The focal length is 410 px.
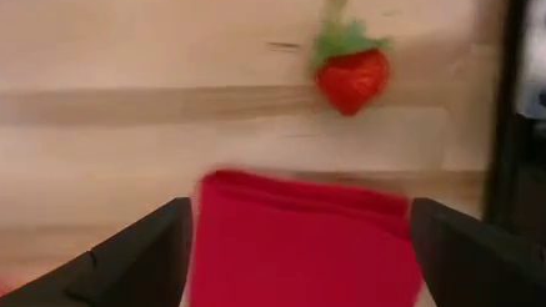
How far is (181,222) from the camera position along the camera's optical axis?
9.3cm

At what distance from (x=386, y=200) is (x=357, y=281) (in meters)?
0.048

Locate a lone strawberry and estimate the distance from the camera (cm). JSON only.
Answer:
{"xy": [351, 75], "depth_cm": 16.5}

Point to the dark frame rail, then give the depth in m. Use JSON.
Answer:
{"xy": [509, 110], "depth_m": 0.176}

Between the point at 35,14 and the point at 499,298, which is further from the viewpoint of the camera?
the point at 35,14

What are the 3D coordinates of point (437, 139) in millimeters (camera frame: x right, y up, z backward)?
(80, 7, -197)

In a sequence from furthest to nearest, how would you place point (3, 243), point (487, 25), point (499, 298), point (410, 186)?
point (3, 243) → point (410, 186) → point (487, 25) → point (499, 298)

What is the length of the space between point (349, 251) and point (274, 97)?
0.286 feet

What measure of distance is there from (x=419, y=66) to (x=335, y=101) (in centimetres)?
4.6

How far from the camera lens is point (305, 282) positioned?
0.216 meters

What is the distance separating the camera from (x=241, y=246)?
21.4 cm

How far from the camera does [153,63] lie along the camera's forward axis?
0.194m

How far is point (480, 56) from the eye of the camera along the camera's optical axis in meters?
0.185

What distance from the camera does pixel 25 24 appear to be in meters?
0.192

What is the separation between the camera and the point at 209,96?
19.7 centimetres

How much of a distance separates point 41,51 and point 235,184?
0.114 m

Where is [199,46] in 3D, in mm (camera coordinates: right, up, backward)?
(-35, 50, -191)

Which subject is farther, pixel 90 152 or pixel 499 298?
pixel 90 152

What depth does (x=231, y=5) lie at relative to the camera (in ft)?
0.607
